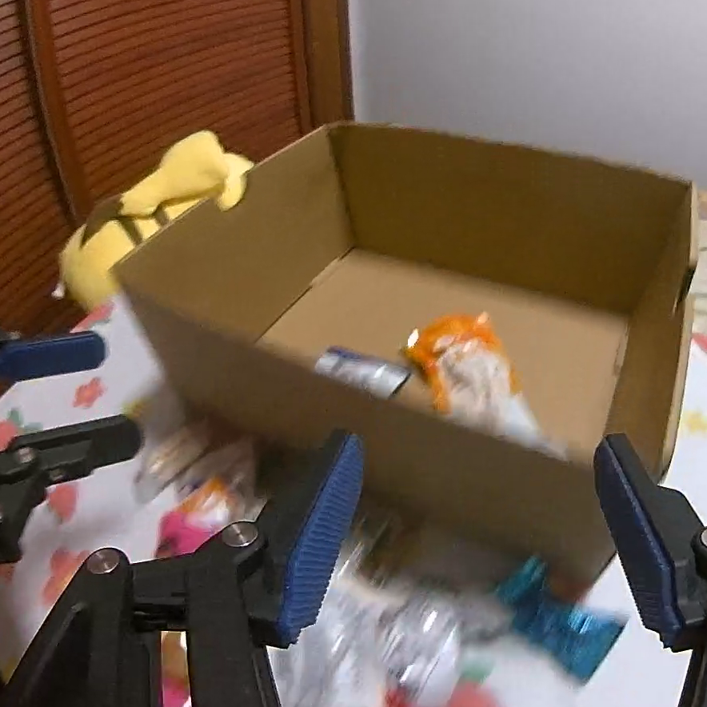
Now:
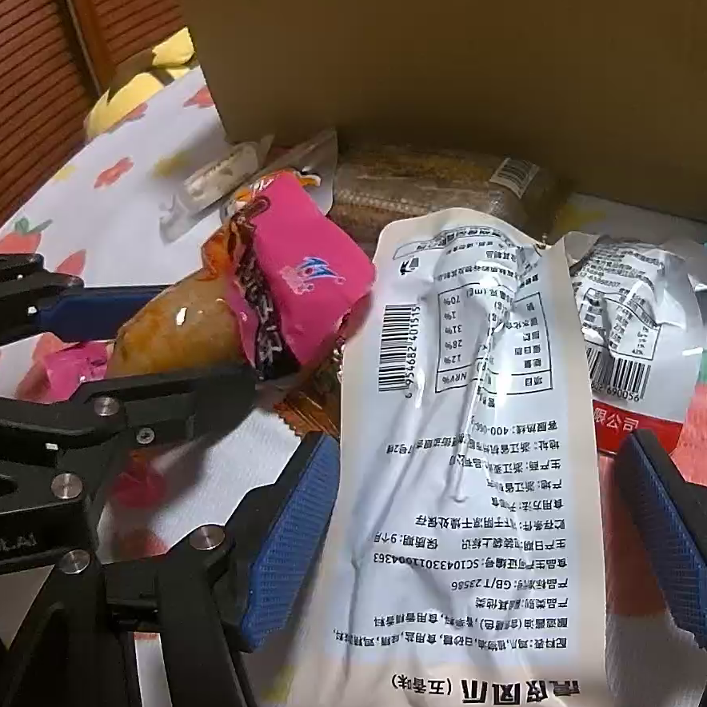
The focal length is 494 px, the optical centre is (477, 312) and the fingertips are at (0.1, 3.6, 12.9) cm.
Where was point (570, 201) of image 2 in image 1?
[420, 533]
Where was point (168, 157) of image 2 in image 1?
[132, 395]
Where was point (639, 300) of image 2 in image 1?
[428, 643]
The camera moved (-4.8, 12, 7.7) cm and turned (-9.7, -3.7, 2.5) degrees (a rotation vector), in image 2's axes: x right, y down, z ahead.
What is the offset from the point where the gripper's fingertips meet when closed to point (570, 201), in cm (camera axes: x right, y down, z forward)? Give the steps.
In image 1: (420, 533)
Lens distortion: too large to triangulate
Estimated depth: about 18.7 cm
Right of the camera: about 3.6 cm
Down from the camera: about -4.4 cm
Offset = (right, down, depth) - fingertips = (3.6, -4.4, 18.7) - (0.1, 3.6, 12.9) = (3.5, -8.0, 5.8) cm
Between the fingers? no
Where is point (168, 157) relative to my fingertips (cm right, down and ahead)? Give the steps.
In image 1: (132, 395)
Lens distortion: too large to triangulate
Estimated depth: about 25.6 cm
Right of the camera: about -19.6 cm
Down from the camera: about -9.8 cm
Offset = (right, down, depth) - fingertips = (-19.6, -9.8, 25.6) - (0.1, 3.6, 12.9) = (-19.7, -13.4, 12.7) cm
Between the fingers? no
